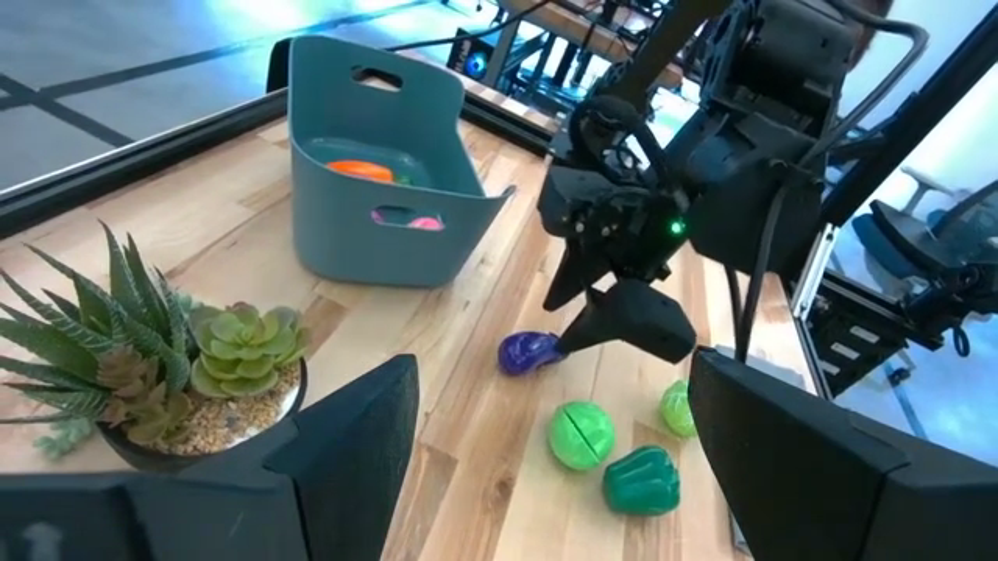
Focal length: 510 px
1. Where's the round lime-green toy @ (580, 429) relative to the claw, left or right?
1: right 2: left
1
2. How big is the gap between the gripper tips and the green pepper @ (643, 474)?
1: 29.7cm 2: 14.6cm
1
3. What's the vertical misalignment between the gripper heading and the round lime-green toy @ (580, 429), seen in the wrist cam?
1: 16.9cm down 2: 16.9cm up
1
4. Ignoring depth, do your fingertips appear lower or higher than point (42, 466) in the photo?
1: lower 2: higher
2
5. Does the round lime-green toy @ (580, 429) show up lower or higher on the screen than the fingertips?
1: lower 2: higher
1
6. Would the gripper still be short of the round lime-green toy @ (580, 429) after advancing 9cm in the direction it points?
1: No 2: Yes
2
